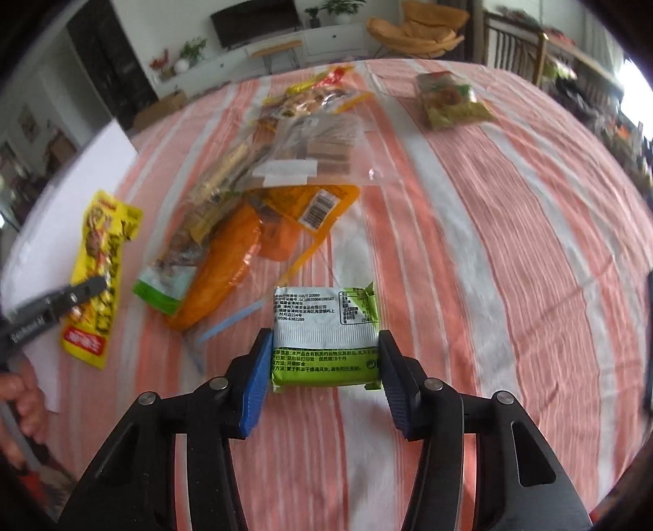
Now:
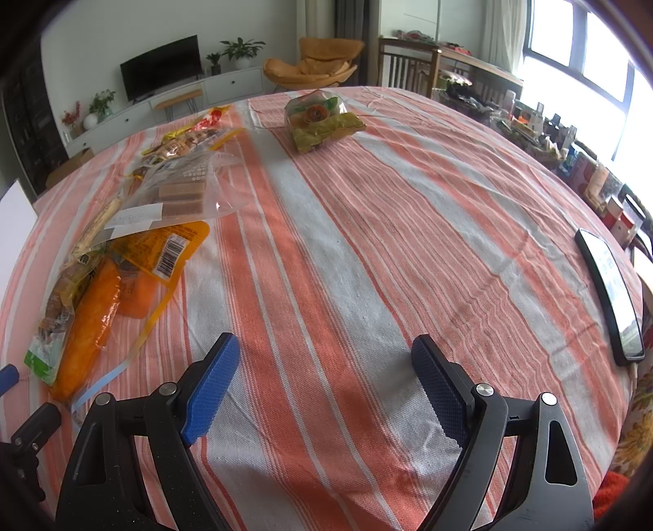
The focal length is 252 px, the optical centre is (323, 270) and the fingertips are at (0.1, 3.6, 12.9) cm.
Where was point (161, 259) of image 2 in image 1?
[308, 211]
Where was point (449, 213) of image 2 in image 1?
[554, 220]
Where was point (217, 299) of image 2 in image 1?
[362, 256]
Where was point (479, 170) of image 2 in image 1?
[583, 183]
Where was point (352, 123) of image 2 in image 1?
[481, 113]
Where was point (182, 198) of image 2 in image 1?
[330, 158]
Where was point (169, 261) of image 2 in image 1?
[317, 214]
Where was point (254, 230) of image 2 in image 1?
[396, 199]
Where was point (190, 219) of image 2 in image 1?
[345, 181]
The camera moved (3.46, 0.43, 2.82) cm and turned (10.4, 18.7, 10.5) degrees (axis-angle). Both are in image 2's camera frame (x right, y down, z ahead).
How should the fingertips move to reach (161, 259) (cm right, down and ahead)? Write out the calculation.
Match in image 1: (308, 211)
Lens distortion: too large to triangulate
Depth by eye ≈ 14.2 cm
Right of the camera ≈ -10.7 cm
Down from the camera ≈ -0.7 cm
From the fingertips = (right, down, depth) - fingertips = (-10.7, -0.7, 14.2) - (0.1, 3.6, 12.9) = (-10.8, -4.3, 1.3) cm
Would closing now pinch that exact spot? no
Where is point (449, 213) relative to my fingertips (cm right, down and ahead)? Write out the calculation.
Match in image 1: (554, 220)
Lens distortion: too large to triangulate
Depth by eye ≈ 18.5 cm
Right of the camera ≈ 10.4 cm
Down from the camera ≈ -4.7 cm
From the fingertips = (right, down, depth) - fingertips = (10.4, -4.7, 18.5) - (0.1, 3.6, 12.9) = (10.3, -8.3, 5.6) cm
Would closing now pinch that exact spot? no
